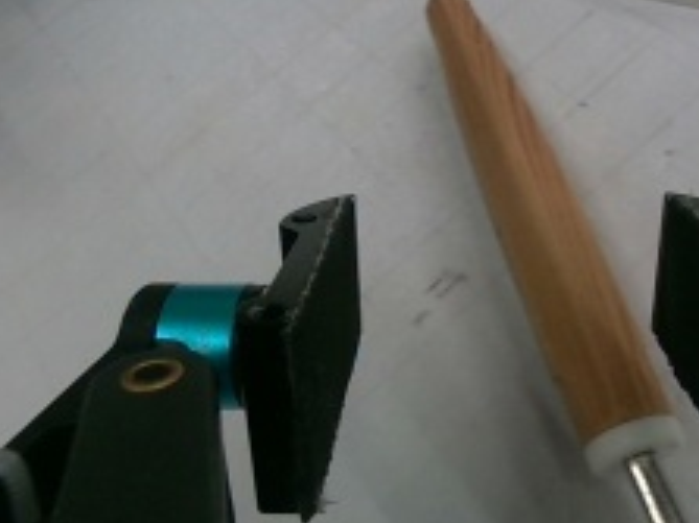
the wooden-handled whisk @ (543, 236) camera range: 12.3 centimetres.
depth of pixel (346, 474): 14.2 centimetres.
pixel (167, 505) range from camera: 5.5 centimetres.
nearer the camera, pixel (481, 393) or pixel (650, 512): Pixel (650, 512).
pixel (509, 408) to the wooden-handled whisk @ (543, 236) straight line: 3.6 centimetres.
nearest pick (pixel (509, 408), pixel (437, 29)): Pixel (509, 408).
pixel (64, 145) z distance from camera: 22.5 centimetres.
